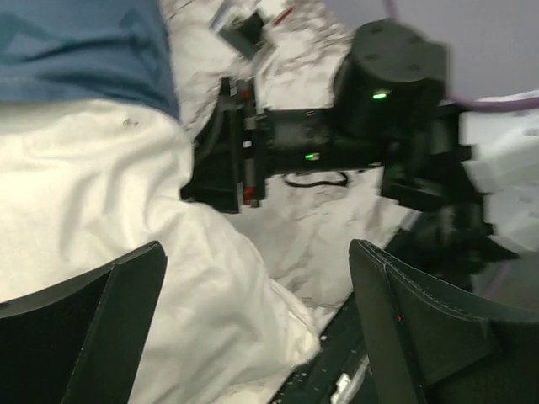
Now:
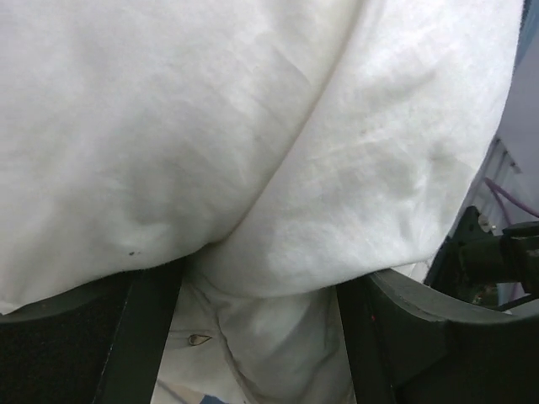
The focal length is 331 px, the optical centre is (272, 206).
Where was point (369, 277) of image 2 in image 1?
on the gripper
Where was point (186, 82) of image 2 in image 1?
out of view
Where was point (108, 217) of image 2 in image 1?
out of view
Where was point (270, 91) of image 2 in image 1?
out of view
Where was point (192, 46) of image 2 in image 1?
out of view
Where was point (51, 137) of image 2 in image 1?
out of view
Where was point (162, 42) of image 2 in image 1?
out of view
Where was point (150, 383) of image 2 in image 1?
on the gripper
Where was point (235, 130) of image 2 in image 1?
out of view
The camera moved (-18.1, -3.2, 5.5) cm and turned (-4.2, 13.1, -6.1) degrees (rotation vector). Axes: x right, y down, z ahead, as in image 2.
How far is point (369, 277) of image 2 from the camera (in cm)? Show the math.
Same point in image 1: it moves with the camera, so can't triangulate
Depth by eye ≈ 9.9 cm
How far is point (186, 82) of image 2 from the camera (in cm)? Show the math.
Same point in image 1: out of view, so can't triangulate
Depth by eye ≈ 7.4 cm
